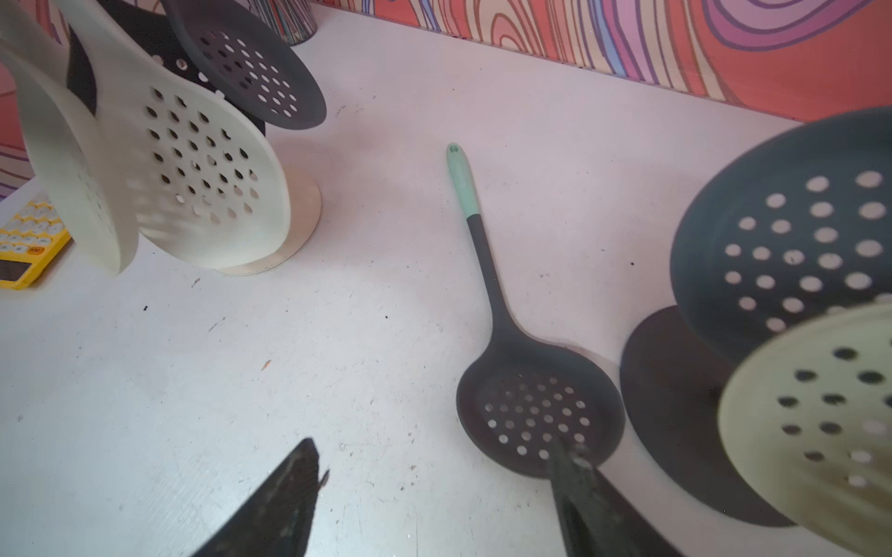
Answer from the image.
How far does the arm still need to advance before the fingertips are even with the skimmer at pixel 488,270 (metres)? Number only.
0.201
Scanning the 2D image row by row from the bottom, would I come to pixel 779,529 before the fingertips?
yes
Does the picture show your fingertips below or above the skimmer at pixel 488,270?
below
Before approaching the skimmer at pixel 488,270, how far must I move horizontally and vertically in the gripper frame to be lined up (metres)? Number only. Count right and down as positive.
[0.051, 0.036]
